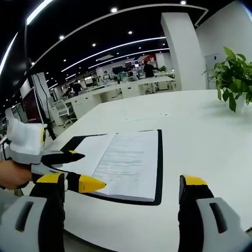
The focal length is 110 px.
From the lens, the folder at (160, 168) is about twenty-seven centimetres away.
As the crow flies, the folder at (160, 168) to the spot at pixel (166, 49) is seven hundred ten centimetres.
From the lens, the spot at pixel (103, 56) is about five hundred twenty-three centimetres away.
The vector from the spot at pixel (103, 56) to the spot at pixel (158, 128) has a length of six hundred thirty-three centimetres.
Relative to the camera, the spot at pixel (70, 68) sits at a depth of four hundred eighty-nine centimetres.
